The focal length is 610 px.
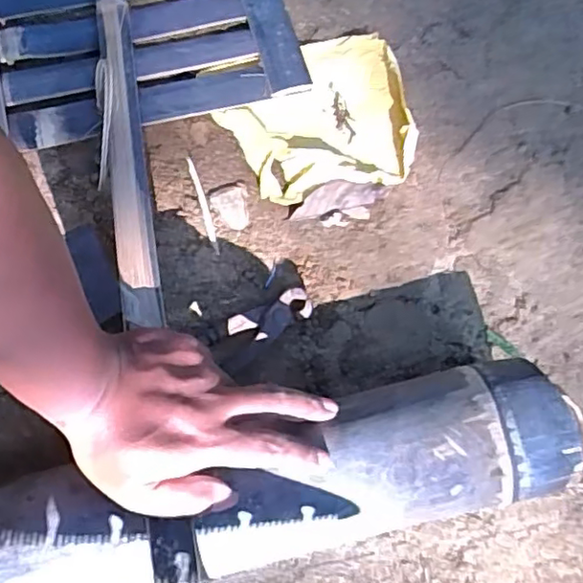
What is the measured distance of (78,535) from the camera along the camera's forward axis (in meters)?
0.375

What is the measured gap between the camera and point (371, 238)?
1.789 feet

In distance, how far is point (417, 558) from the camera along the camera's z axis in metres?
0.496

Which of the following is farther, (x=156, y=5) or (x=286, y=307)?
(x=156, y=5)

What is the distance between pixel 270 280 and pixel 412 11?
0.305 meters

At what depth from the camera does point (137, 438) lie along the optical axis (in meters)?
0.355

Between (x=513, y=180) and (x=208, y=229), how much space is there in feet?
0.897

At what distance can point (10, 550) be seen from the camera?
0.365 metres

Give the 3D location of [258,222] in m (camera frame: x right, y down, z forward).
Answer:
(-0.031, -0.062, 0.543)

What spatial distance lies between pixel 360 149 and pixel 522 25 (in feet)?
0.696

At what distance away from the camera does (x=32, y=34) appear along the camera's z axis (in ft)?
1.727

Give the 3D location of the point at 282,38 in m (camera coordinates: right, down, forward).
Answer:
(-0.009, -0.234, 0.555)

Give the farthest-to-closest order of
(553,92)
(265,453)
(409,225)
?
1. (553,92)
2. (409,225)
3. (265,453)

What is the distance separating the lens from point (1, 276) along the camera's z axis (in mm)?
225

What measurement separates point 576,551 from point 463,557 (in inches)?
3.31

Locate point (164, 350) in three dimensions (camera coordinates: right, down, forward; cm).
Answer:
(-8.2, 3.7, 38.9)

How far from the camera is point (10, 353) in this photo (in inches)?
10.87

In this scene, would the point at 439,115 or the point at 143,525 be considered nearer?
the point at 143,525

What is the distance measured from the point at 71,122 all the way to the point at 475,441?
398mm

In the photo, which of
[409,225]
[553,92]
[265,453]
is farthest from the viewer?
[553,92]

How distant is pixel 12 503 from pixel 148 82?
36.3 centimetres

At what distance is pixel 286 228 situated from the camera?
0.542 m

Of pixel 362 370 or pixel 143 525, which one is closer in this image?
pixel 143 525
